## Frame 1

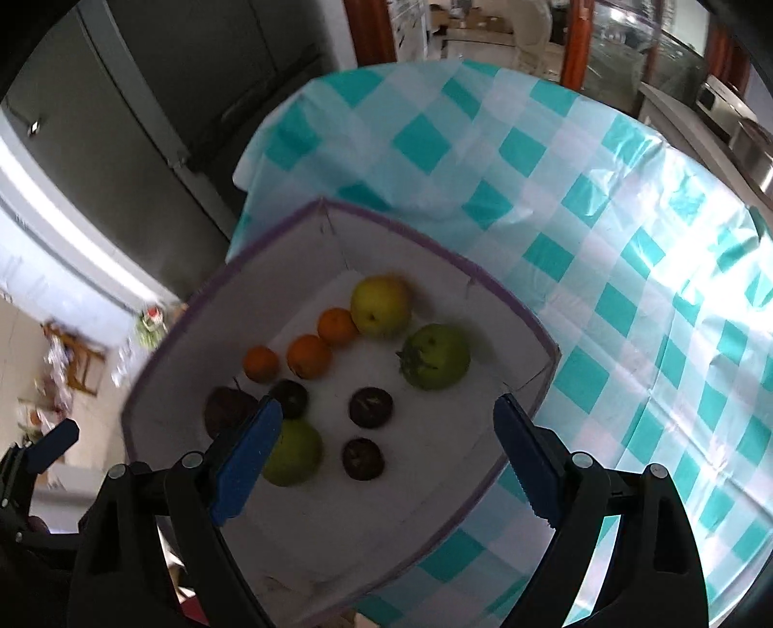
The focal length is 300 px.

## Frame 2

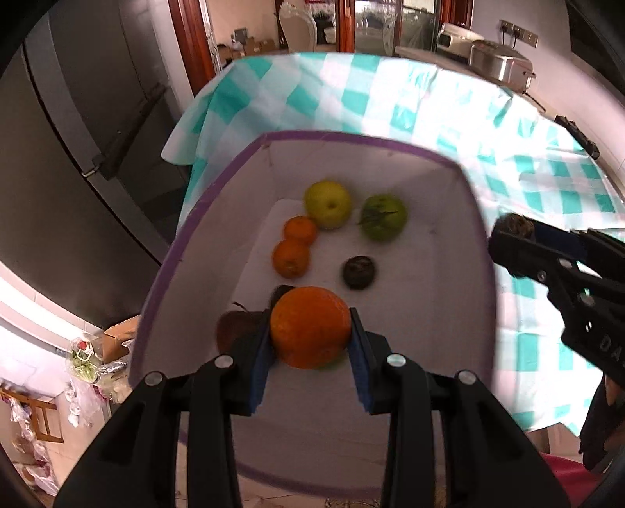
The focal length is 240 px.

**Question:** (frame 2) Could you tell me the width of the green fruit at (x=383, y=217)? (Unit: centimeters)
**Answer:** 5.5 centimeters

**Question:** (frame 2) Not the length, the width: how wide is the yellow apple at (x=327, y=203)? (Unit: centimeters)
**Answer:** 6.3 centimeters

